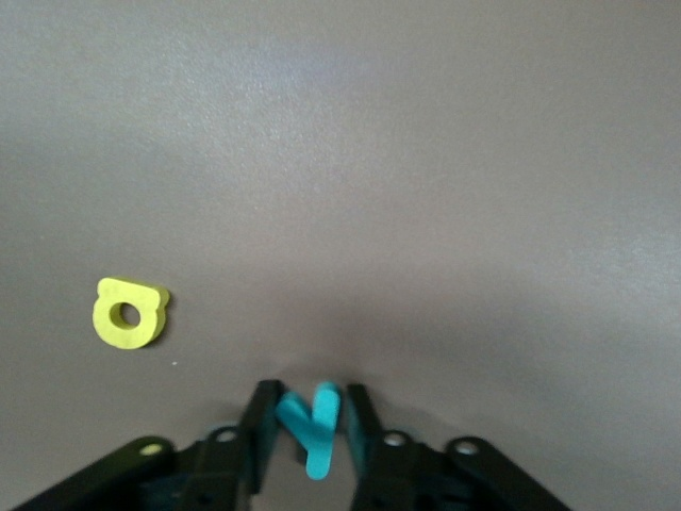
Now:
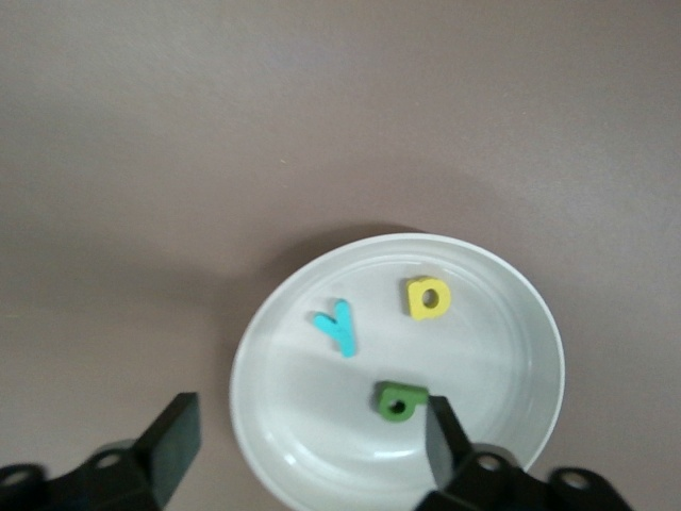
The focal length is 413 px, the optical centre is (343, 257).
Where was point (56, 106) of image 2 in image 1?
[452, 336]
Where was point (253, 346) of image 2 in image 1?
out of view
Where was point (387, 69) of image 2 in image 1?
out of view
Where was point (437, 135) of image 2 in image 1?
out of view
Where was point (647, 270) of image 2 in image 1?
out of view
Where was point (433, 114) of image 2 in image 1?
out of view
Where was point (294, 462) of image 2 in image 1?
out of view
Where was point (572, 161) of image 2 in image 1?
out of view
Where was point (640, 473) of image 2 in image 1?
out of view
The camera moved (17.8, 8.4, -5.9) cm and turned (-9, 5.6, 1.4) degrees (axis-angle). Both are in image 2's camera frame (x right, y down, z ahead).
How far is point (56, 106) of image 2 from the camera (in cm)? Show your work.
In image 1: (452, 336)
Lens distortion: small
Corrected for the turn = (452, 336) rotated by (9, -5.6, -1.4) degrees = (409, 267)
Shift in x = 409 - 56 = 353 px
Pixels from centre = 409 - 343 = 66 px
Depth = (focal length · move right - pixels from centre · move ahead) / shift = (413 · 17.8 - 66 · (-5.9)) / 353 = (7351.4 - (-389.4)) / 353 = 7740.8 / 353 = 21.9 cm
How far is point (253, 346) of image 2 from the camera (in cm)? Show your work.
In image 1: out of view, so can't triangulate
Depth ≈ 23.5 cm
